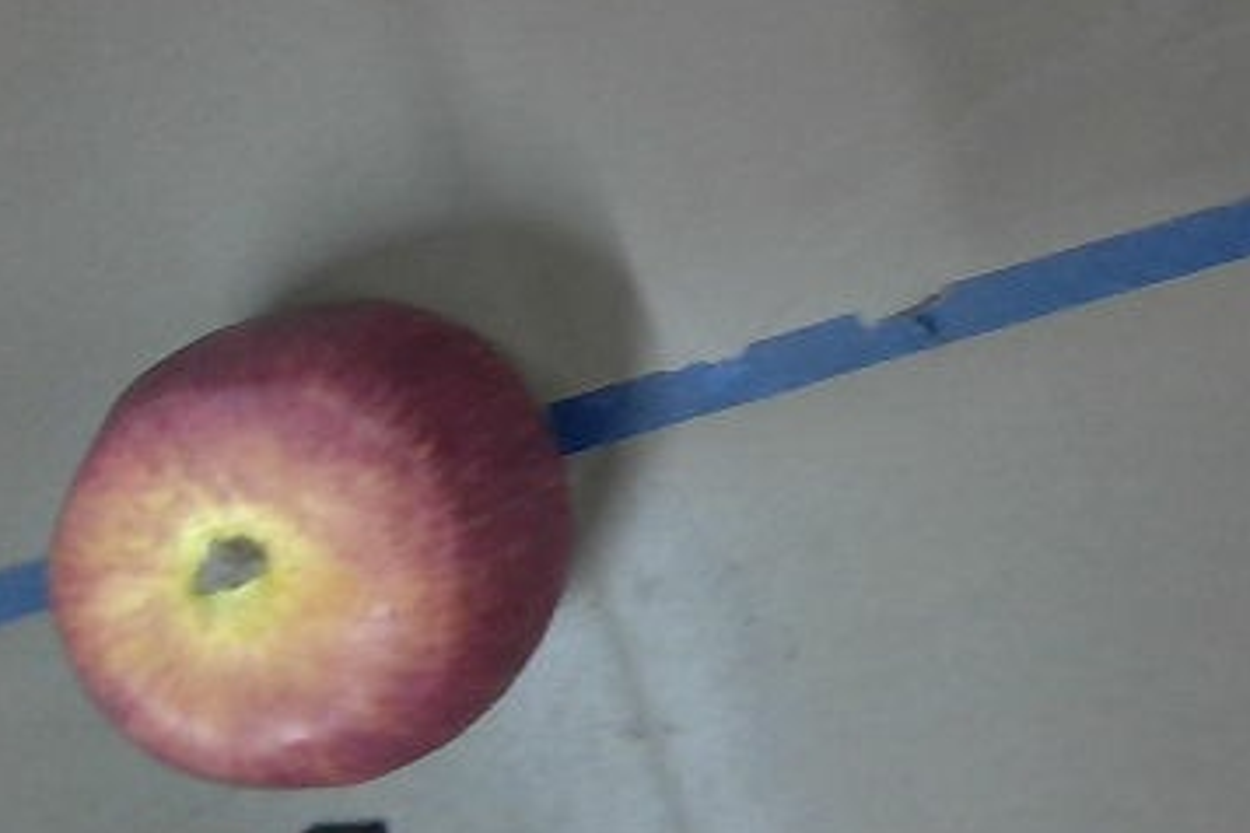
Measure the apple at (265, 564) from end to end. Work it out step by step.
Physical size ~ 7.7 cm
Opposite edges: (59, 634), (561, 466)
Apparent size = sqrt((561 - 59)**2 + (634 - 466)**2) = 529 px
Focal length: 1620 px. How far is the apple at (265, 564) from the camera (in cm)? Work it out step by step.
Depth = focal length * physical size / apparent size = 1620 * 7.7 / 529 = 23.6 cm
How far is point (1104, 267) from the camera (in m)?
0.273
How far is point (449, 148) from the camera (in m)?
0.280
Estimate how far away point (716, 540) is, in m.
0.286
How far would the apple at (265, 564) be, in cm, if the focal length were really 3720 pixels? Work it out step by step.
Depth = focal length * physical size / apparent size = 3720 * 7.7 / 529 = 54.1 cm
